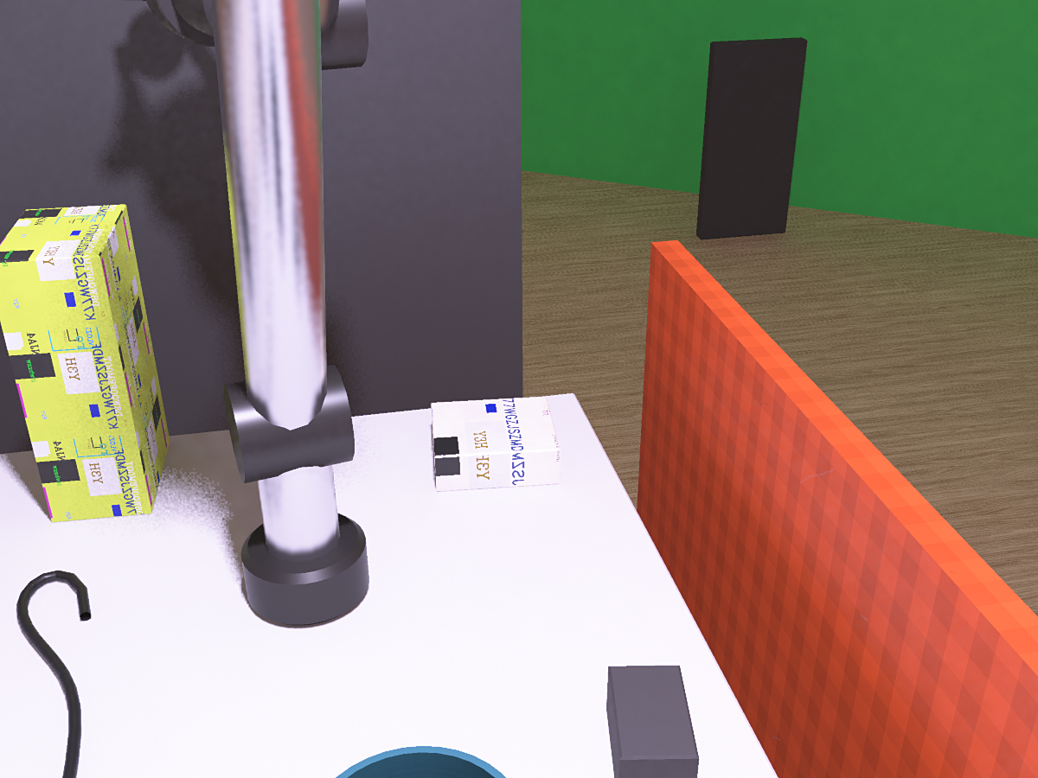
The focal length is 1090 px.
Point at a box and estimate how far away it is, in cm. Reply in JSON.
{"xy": [495, 443], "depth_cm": 70.2}
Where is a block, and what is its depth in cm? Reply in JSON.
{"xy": [650, 723], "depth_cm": 48.4}
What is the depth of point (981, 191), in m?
3.227
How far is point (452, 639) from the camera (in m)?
0.578
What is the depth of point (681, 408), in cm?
75.8
